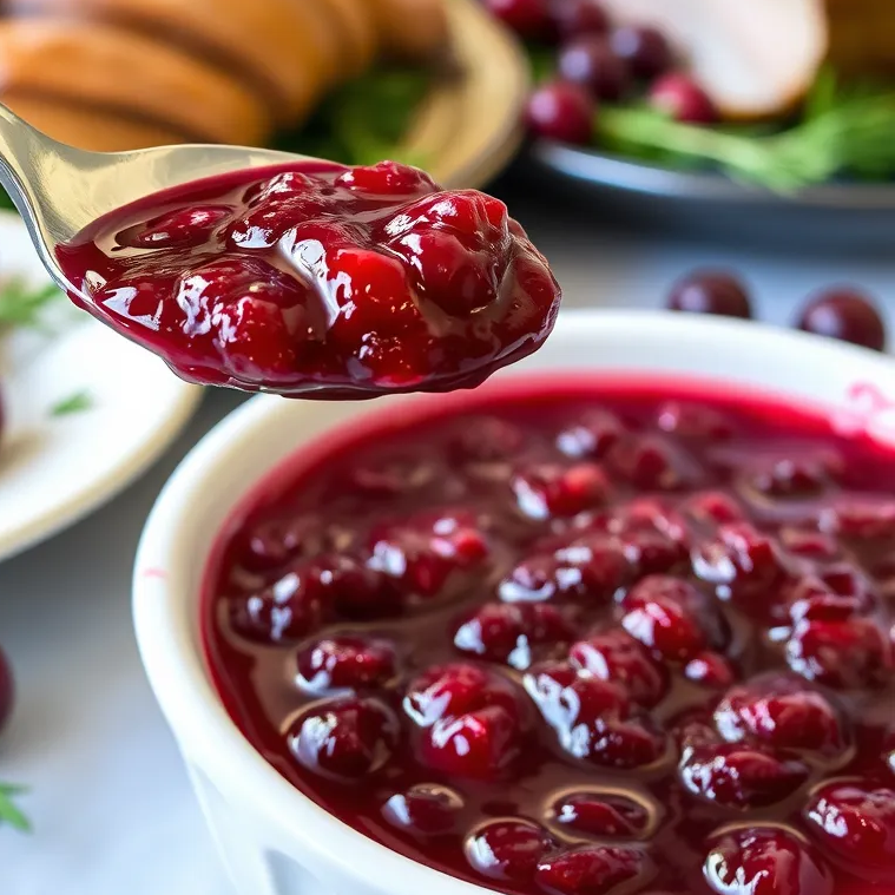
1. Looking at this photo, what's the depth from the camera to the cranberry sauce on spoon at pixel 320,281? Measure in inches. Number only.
10.1
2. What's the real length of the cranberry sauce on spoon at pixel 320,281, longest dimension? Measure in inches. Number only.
2.1
